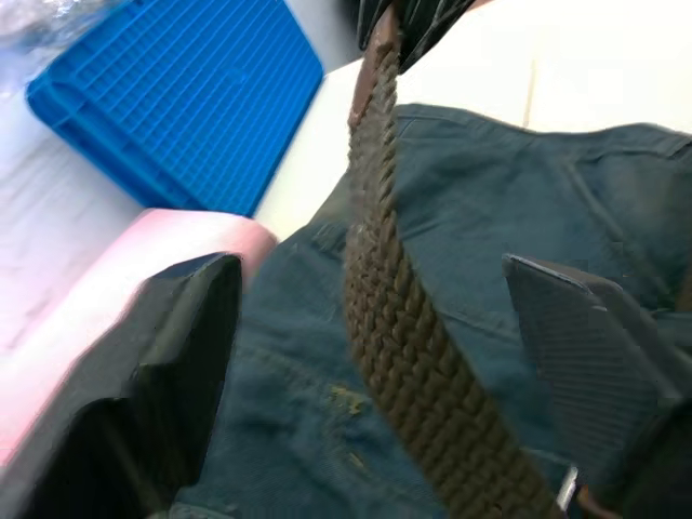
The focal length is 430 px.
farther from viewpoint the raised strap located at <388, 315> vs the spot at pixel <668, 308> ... The spot at pixel <668, 308>.
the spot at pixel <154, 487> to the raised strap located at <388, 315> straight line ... 48 mm.
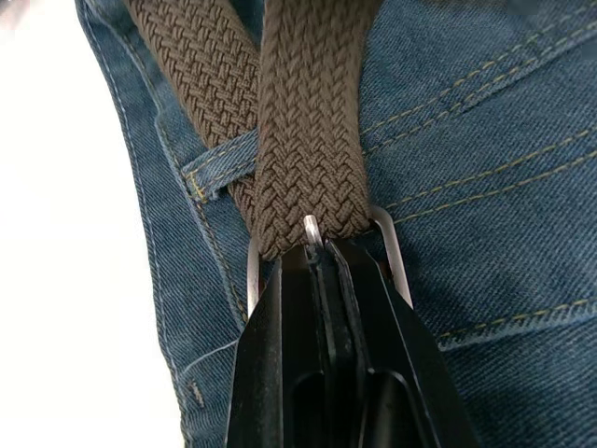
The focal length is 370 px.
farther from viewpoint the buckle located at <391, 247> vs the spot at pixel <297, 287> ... The buckle located at <391, 247>.
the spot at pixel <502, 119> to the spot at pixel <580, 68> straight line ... 20 mm.
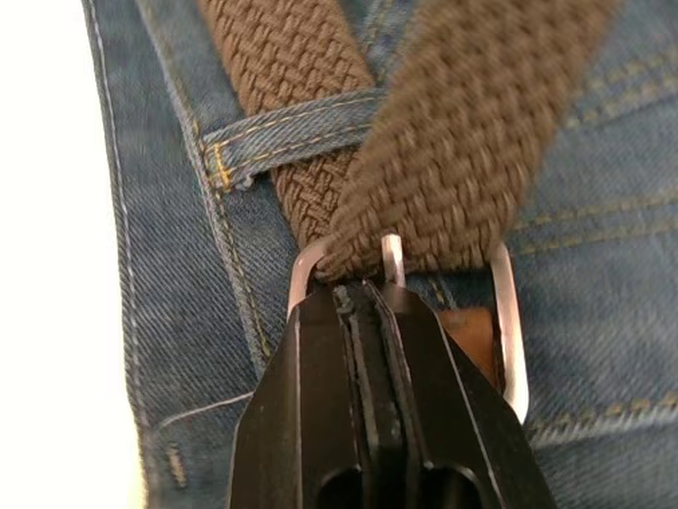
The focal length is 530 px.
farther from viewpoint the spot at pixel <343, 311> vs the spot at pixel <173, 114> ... The spot at pixel <173, 114>.
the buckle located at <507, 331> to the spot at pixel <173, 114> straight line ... 91 mm.
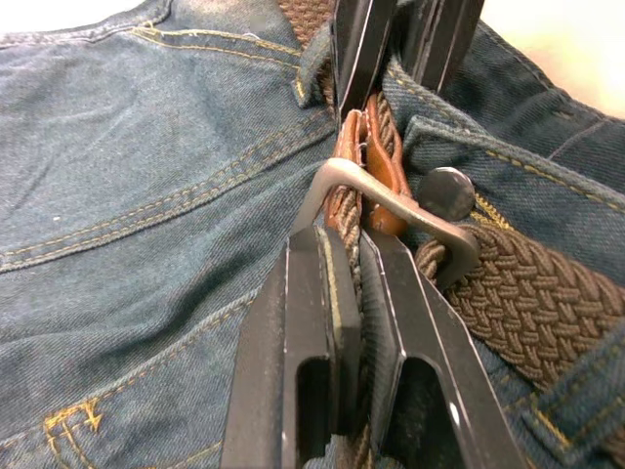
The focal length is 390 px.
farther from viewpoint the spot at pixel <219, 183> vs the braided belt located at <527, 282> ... The spot at pixel <219, 183>.
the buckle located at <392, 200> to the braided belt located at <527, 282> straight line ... 34 mm.
